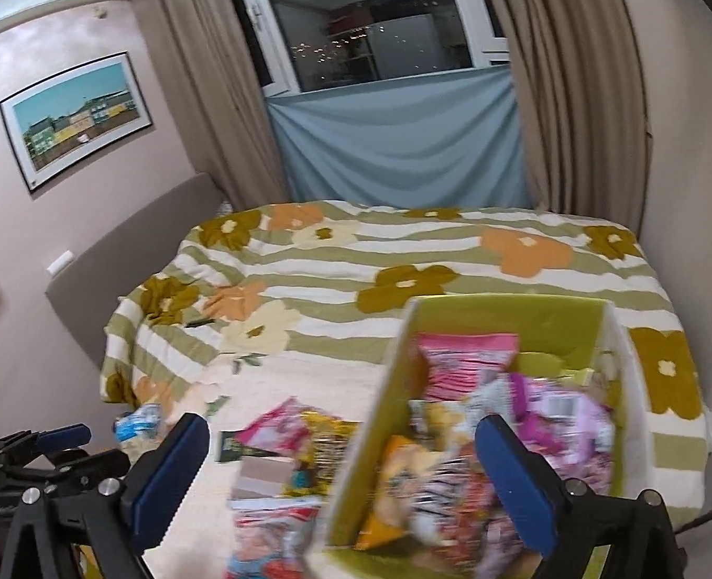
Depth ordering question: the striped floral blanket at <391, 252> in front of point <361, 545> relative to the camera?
no
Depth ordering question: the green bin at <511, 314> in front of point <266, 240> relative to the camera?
yes
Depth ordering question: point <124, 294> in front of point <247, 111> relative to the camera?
yes
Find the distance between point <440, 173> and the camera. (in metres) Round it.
1.4
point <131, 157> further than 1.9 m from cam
no
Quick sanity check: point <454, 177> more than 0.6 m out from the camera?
yes
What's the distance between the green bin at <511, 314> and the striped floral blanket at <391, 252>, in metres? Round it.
0.7
